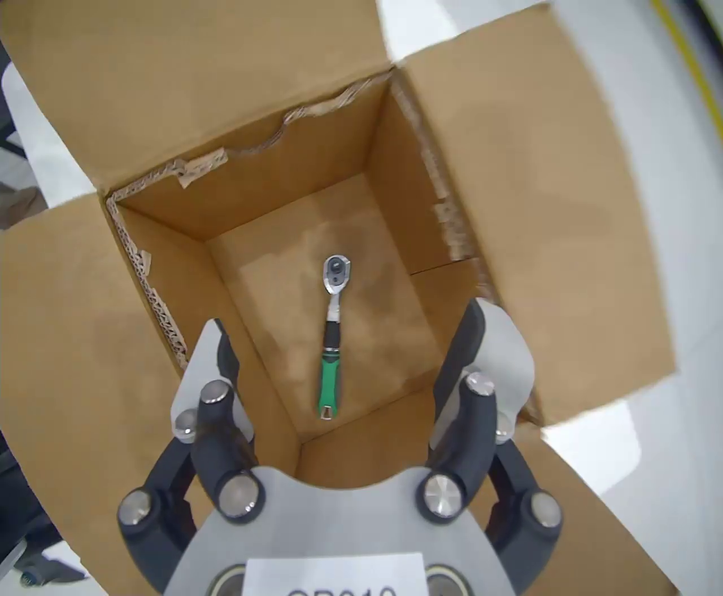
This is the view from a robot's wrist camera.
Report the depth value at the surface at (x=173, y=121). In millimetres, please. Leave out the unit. 178
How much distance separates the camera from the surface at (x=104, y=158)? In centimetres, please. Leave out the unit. 17
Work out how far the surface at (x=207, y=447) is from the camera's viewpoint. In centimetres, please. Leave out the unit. 7
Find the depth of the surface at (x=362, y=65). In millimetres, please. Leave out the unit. 193
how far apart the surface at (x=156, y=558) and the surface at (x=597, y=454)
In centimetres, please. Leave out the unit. 57
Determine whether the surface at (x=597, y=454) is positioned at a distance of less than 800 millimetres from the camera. Yes
